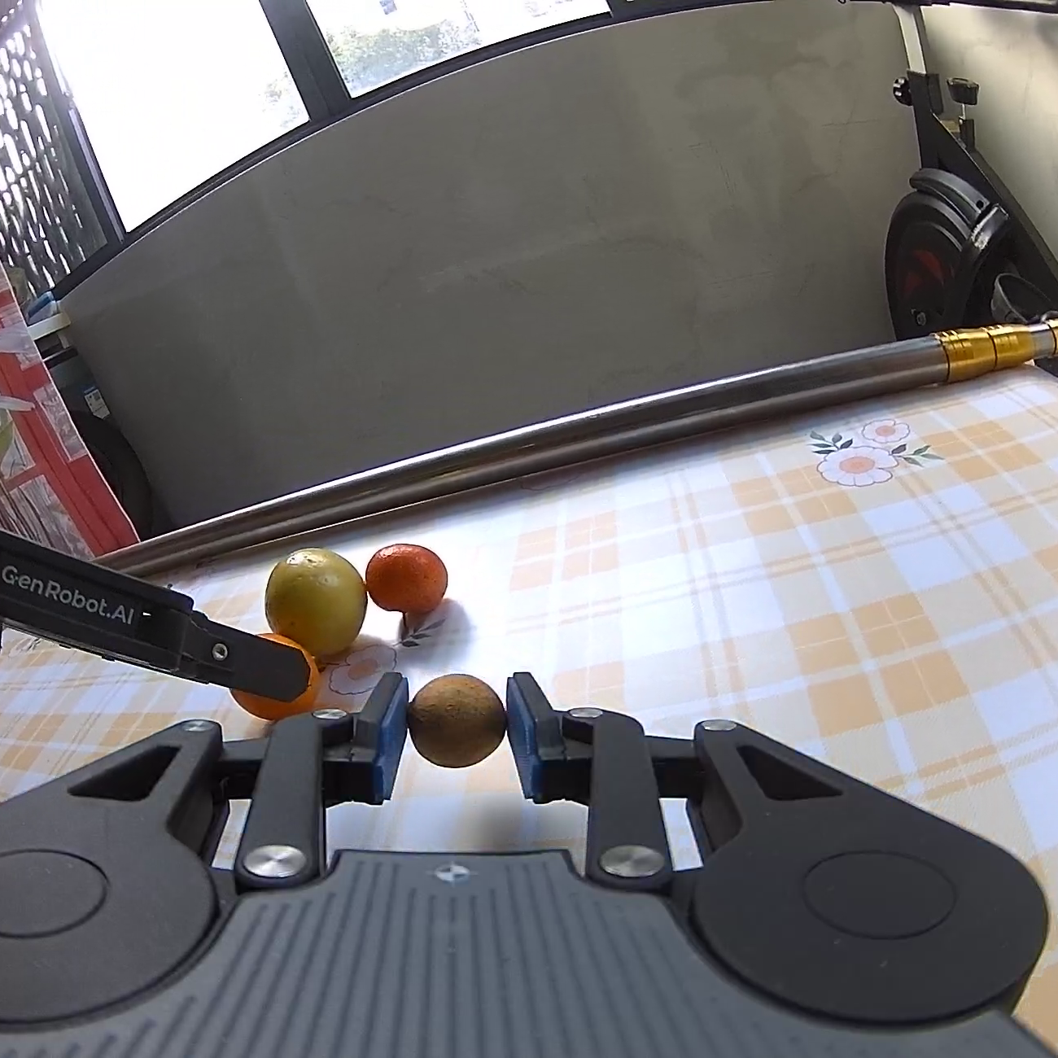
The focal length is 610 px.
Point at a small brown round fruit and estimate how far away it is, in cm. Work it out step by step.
Position in the image: (457, 721)
Edge pixels: (442, 676), (472, 765)
Apparent size = √((472 - 442)² + (765 - 676)²) = 94 px
Physical size ≈ 2.2 cm
Distance from the camera = focal length · physical size / apparent size = 610 · 2.2 / 94 = 14.3 cm
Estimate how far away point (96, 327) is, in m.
1.456
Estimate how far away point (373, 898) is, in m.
0.050
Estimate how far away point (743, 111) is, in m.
0.905
